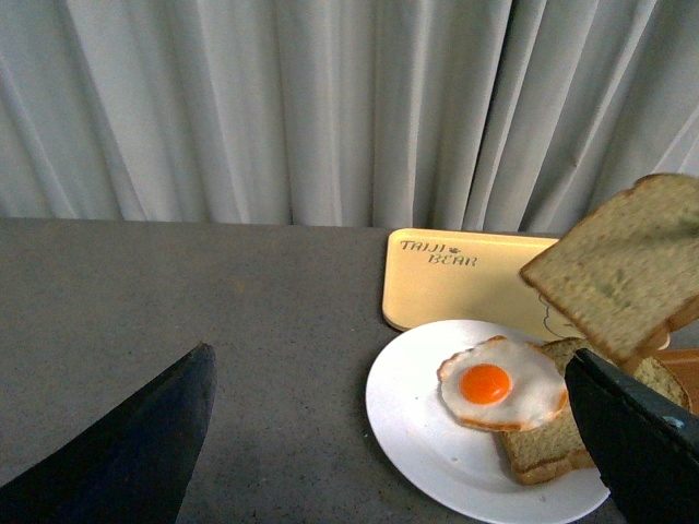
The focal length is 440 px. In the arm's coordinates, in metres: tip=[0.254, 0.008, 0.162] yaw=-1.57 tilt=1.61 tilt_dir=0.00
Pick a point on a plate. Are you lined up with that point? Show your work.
Plate: pixel (415, 438)
Going straight down, the gripper lands: below the picture
Offset right in the picture ≈ 0.052 m
Offset up in the picture ≈ 0.166 m
Picture right, in the arm's axes = (cos(yaw), sin(yaw)) = (cos(-1.57), sin(-1.57)) = (0.001, -1.000)
Picture up, in the arm's axes = (-sin(yaw), cos(yaw)) = (1.000, 0.001)
Move = offset right × picture right + offset up × picture up = 0.052 × (0.001, -1.000) + 0.166 × (1.000, 0.001) = (0.166, -0.052) m
Goal = tip + move = (0.254, 0.008) + (0.166, -0.052) = (0.420, -0.044) m
Length of the move = √(0.166² + (-0.052)²) = 0.174 m
Lined up (within 0.02 m)? 0.174 ≥ 0.02, so no
